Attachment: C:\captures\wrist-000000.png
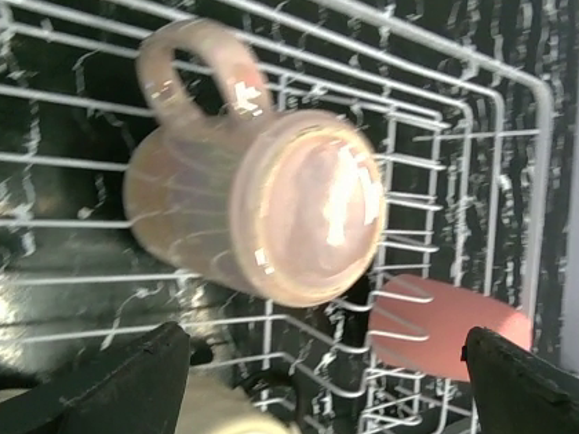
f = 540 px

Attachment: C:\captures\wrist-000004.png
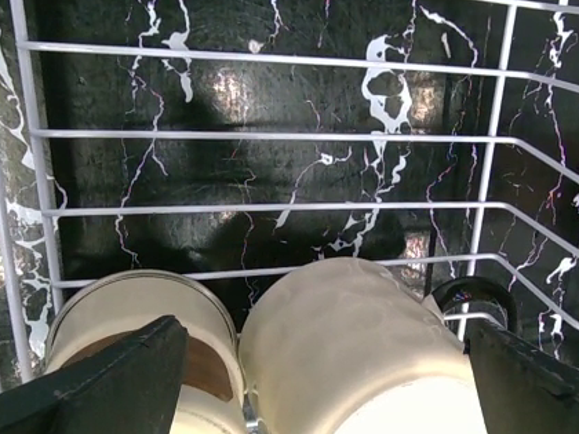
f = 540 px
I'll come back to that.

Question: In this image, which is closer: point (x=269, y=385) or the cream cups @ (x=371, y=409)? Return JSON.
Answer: {"answer": "cream cups @ (x=371, y=409)"}

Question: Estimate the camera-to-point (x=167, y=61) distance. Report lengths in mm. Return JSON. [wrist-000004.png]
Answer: {"answer_mm": 224}

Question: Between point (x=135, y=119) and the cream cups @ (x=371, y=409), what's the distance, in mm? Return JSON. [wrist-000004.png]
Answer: {"answer_mm": 146}

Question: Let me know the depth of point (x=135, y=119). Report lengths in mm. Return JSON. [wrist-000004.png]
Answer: {"answer_mm": 226}

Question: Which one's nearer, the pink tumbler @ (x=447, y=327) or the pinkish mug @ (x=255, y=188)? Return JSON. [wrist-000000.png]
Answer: {"answer": "pinkish mug"}

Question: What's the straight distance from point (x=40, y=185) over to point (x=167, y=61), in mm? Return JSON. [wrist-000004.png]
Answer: {"answer_mm": 70}

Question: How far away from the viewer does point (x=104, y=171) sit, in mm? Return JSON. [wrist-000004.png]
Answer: {"answer_mm": 228}

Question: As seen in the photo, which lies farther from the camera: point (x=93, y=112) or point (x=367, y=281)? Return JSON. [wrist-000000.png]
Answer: {"answer": "point (x=367, y=281)"}

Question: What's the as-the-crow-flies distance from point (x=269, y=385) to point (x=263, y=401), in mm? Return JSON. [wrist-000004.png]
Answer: {"answer_mm": 7}

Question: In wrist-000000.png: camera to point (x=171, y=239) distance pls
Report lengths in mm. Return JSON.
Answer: {"answer_mm": 266}

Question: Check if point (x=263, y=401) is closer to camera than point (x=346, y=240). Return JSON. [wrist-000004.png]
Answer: {"answer": true}

